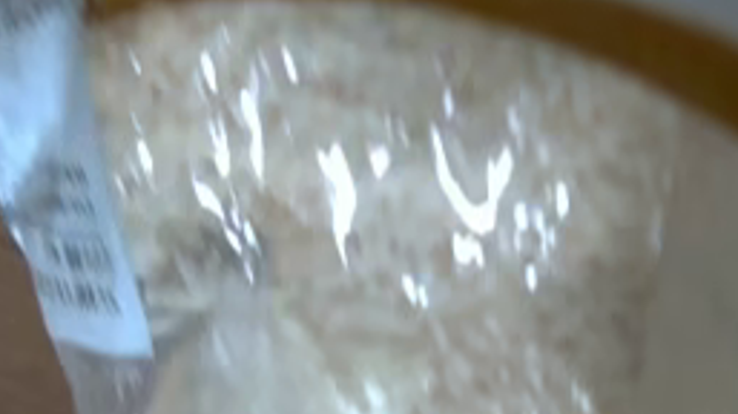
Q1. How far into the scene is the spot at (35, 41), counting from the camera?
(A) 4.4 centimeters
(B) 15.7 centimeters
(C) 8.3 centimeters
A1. C

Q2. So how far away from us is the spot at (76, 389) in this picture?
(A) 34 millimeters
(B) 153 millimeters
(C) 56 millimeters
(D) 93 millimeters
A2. D

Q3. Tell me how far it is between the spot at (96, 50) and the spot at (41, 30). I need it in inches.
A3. 0.3 inches

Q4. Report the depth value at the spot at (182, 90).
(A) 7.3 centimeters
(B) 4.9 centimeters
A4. A

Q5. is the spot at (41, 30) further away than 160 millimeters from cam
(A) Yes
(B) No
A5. B

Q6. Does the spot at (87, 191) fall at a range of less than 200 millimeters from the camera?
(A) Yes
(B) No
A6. A

